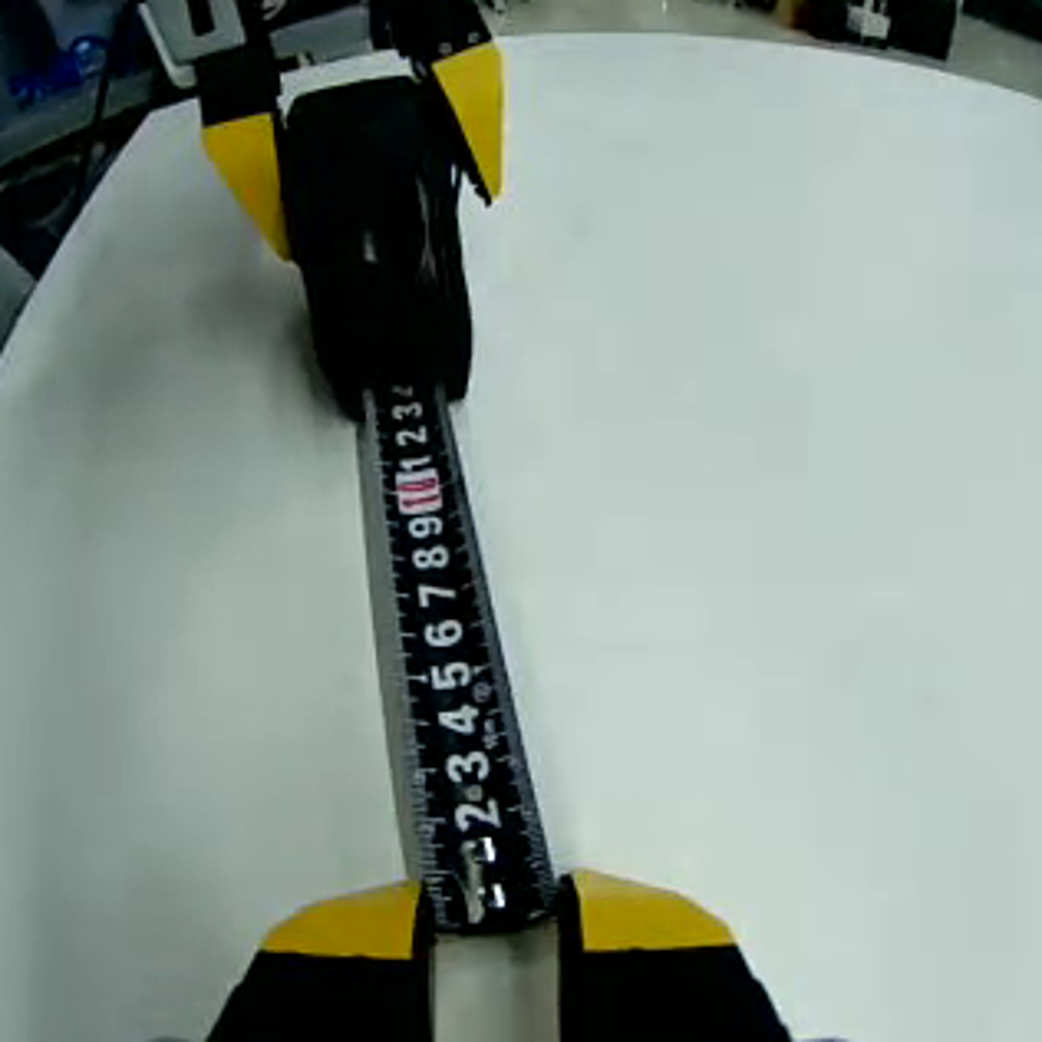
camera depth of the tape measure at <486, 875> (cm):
11
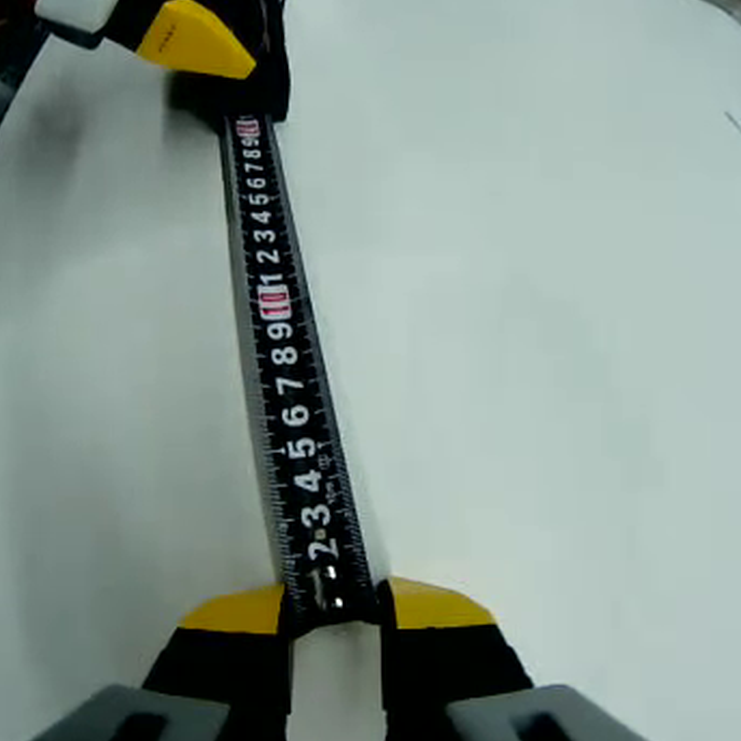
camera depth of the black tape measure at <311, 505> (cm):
12
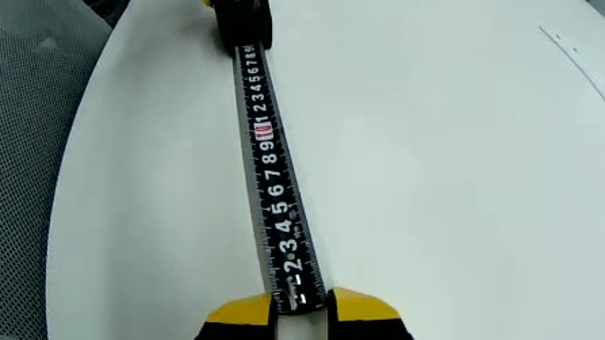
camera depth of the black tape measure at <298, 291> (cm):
11
